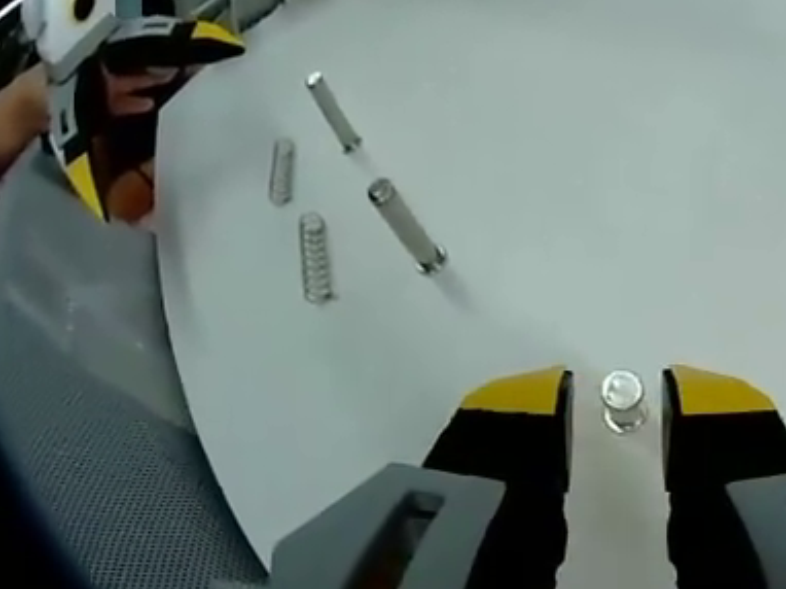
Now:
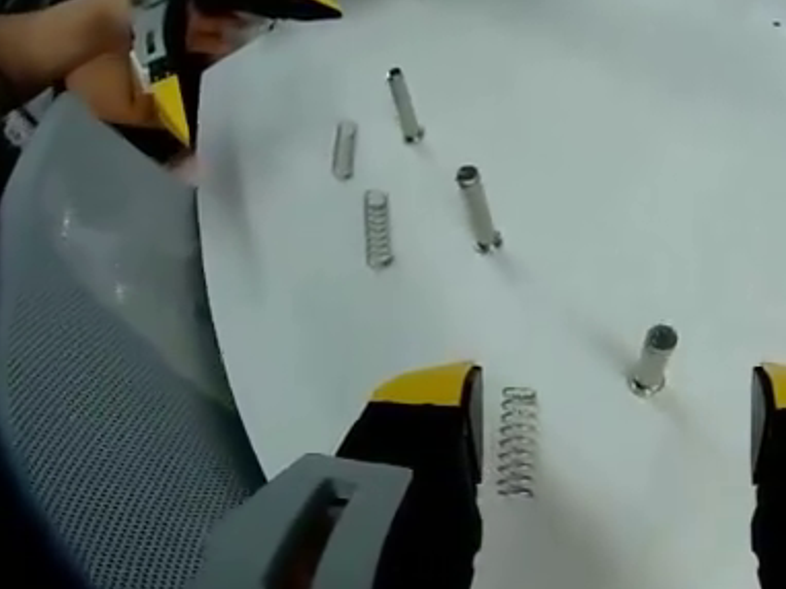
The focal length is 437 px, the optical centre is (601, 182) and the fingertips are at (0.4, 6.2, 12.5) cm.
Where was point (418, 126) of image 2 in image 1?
[354, 133]
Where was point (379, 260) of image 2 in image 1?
[320, 293]
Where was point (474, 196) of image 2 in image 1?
[395, 213]
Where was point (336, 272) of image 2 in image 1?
[279, 312]
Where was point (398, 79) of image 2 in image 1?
[321, 88]
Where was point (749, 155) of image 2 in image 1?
[731, 115]
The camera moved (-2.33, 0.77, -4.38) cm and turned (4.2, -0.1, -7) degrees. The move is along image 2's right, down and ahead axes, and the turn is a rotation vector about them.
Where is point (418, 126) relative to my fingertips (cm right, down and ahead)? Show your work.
Same point in image 1: (354, 133)
Lens distortion: too large to triangulate
Depth by eye ≈ 30.1 cm
Right of the camera ≈ -13.5 cm
Down from the camera ≈ -4.1 cm
From the fingertips = (right, down, depth) - fingertips = (-13.5, -4.1, 30.1) - (0.4, 6.2, 12.5) = (-13.9, -10.3, 17.6) cm
Between the fingers? no
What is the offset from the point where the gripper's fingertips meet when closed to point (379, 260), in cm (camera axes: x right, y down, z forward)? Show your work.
Same point in image 1: (320, 293)
Lens distortion: too large to triangulate
Depth by eye ≈ 23.0 cm
Right of the camera ≈ -13.0 cm
Down from the camera ≈ 4.6 cm
From the fingertips = (right, down, depth) - fingertips = (-13.0, 4.6, 23.0) - (0.4, 6.2, 12.5) = (-13.4, -1.6, 10.5) cm
Between the fingers? no
